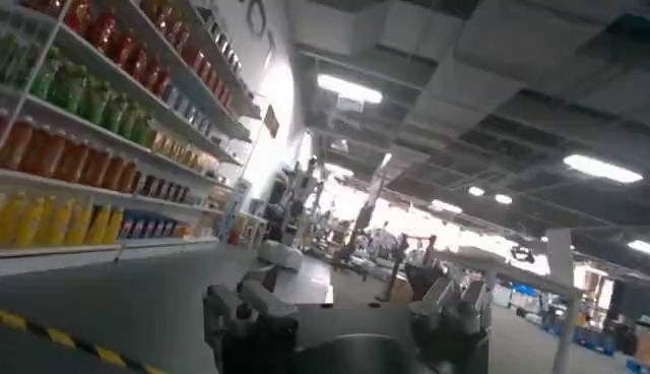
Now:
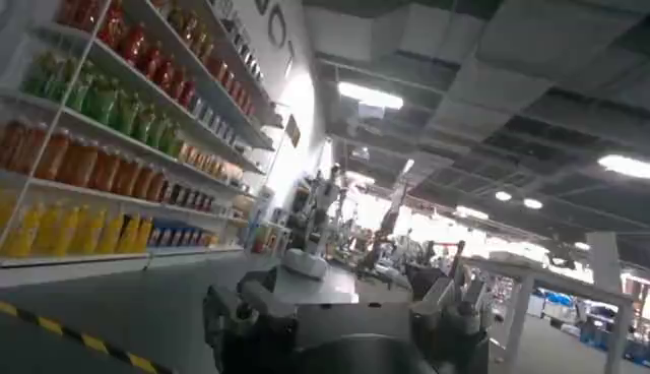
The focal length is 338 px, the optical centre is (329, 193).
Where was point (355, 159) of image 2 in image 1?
[334, 151]
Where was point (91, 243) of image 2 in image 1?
[58, 235]
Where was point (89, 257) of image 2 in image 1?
[57, 249]
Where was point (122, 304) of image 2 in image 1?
[91, 297]
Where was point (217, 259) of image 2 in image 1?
[192, 251]
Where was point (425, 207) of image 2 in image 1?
[401, 201]
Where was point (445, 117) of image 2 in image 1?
[422, 113]
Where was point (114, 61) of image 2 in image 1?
[82, 47]
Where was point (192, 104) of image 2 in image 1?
[166, 93]
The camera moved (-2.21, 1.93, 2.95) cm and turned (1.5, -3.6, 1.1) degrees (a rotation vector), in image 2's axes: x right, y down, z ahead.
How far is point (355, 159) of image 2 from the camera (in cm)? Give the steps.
Same point in image 1: (334, 151)
Lens distortion: small
Corrected for the turn = (334, 151) rotated by (-1.5, 3.6, -1.1) degrees = (355, 160)
Disparity in y = 160 − 159 = 1 px, too small to triangulate
Depth ≈ 940.9 cm
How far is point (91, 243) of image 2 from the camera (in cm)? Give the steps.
Same point in image 1: (58, 235)
Lens distortion: small
Corrected for the turn = (58, 235) rotated by (-1.5, 3.6, -1.1) degrees = (91, 247)
Disparity in y = 247 − 243 = 4 px, too small to triangulate
Depth ≈ 175.0 cm
